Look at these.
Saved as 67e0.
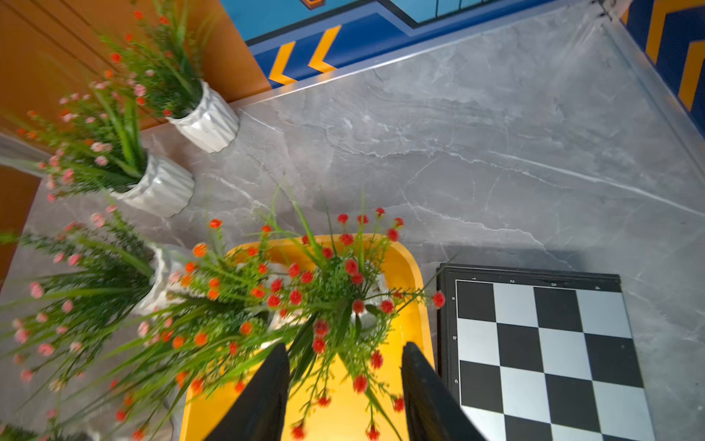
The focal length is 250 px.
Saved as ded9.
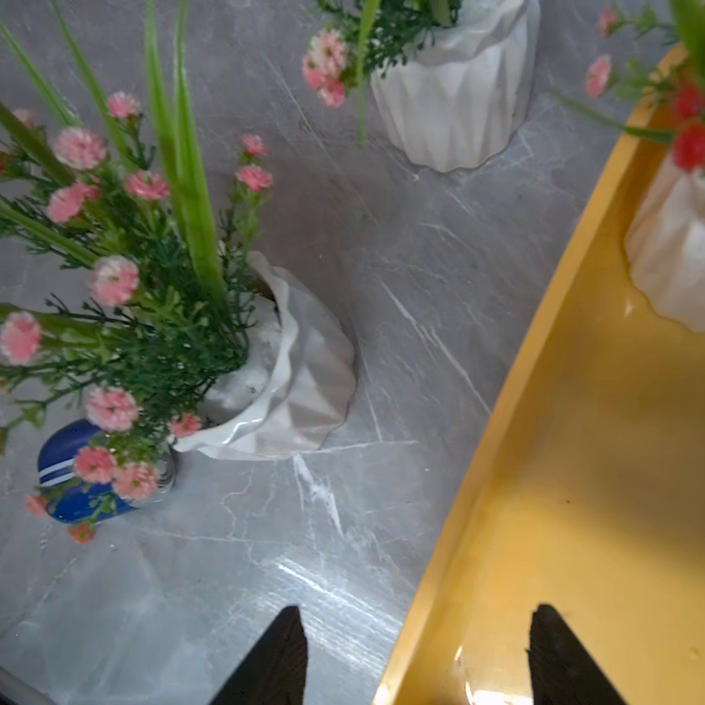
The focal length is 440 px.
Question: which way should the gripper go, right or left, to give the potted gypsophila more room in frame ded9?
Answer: right

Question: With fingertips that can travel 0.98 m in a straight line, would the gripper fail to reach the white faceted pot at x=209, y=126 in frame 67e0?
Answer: no

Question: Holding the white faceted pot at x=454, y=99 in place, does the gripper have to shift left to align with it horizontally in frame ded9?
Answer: no

